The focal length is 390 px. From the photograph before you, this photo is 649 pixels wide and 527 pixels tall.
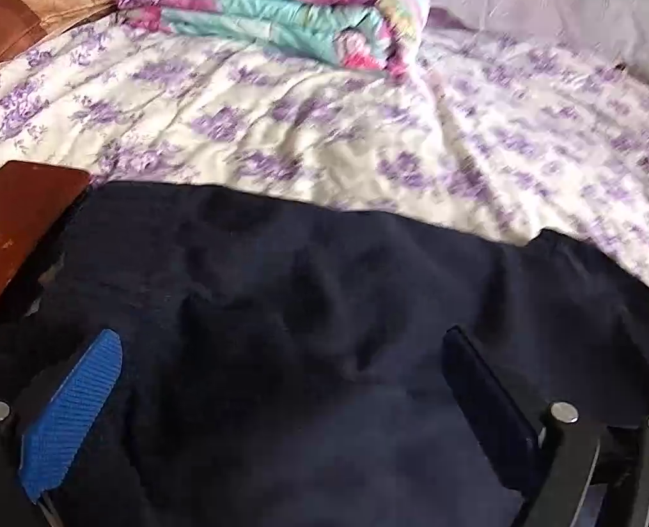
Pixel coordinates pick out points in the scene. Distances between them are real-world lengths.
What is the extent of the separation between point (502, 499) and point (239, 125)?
298mm

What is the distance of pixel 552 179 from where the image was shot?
1.212 ft

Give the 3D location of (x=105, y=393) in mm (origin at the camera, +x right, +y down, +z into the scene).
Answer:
(-57, 37, 90)

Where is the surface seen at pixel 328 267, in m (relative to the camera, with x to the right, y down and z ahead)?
(0.001, 0.001, 0.147)

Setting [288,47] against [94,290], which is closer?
[94,290]

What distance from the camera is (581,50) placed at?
0.605 meters

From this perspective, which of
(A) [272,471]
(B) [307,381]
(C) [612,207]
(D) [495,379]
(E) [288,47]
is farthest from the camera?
(E) [288,47]

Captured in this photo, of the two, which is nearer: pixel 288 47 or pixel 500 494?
pixel 500 494

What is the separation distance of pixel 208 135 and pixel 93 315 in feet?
0.657

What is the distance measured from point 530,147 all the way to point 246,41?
379 millimetres

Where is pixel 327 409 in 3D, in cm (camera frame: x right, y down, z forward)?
(0.2, 4.9, 12.6)

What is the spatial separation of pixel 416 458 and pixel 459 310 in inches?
2.64

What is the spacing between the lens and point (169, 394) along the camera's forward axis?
114 mm

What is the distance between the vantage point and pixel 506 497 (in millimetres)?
122

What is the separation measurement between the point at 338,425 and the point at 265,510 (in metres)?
0.038

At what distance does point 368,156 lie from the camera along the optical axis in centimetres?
27.9

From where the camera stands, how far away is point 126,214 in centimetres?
13.6

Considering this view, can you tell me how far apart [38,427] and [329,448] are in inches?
3.41

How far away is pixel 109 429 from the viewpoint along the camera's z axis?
96mm

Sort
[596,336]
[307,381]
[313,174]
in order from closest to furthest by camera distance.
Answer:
[307,381] → [596,336] → [313,174]

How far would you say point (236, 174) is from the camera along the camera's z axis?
0.245m

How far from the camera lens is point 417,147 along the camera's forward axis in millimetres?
313

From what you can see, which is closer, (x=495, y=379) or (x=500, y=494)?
(x=495, y=379)
